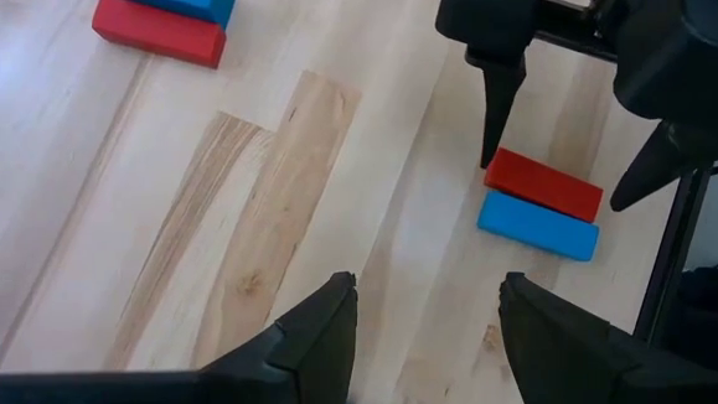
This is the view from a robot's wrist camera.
> If a laser pointer held at the blue block seen at (515, 219) put its dot on the red block seen at (137, 25), in which direction across the image was it shining, right or left?
left
> Someone faces the lens and wants the blue block seen at (515, 219). Starting from the red block seen at (137, 25), which way should they reach, their left or right?
left
